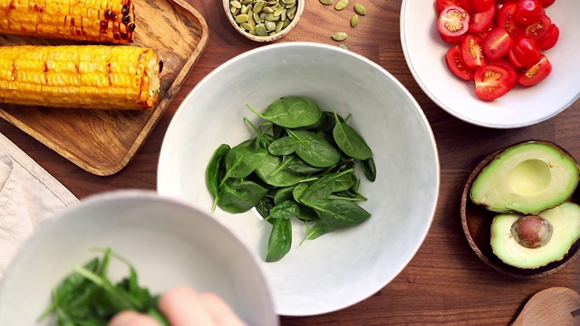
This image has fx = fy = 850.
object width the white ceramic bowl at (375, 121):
9.3 in.
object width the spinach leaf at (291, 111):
1.1 in.
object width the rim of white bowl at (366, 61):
9.0 in.
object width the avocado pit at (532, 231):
1.4 in.
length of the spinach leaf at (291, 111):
2.6 in.
